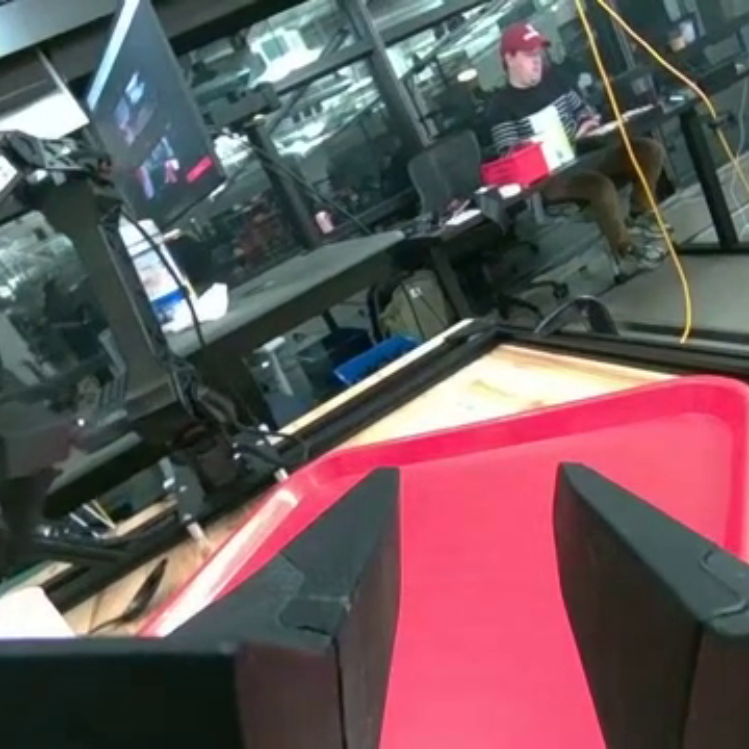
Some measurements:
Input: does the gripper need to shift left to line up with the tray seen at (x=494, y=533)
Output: no
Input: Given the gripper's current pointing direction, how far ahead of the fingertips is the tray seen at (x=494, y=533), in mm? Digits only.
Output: 304
